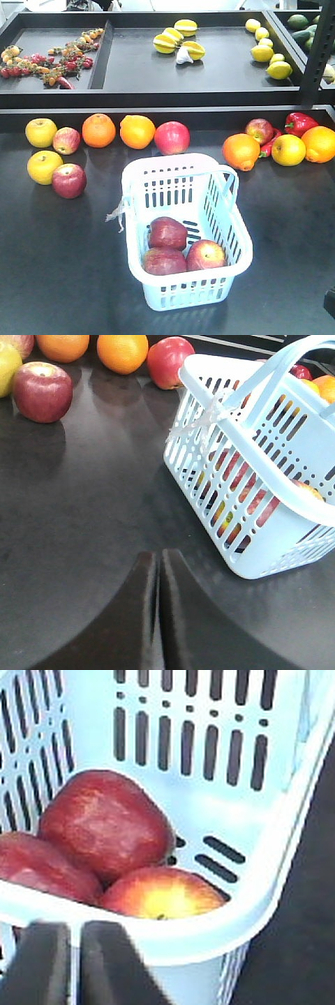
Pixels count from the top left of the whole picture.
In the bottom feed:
1. Give the depth of the spot at (95, 980) relative to the camera. Use millimetres.
100 mm.
2. The spot at (202, 899) vs the spot at (205, 968): is the first one nearer the camera? Yes or no?
No.
3. Check whether the distance from the camera to the spot at (51, 813) exceeds 200 mm. Yes or no?
Yes.
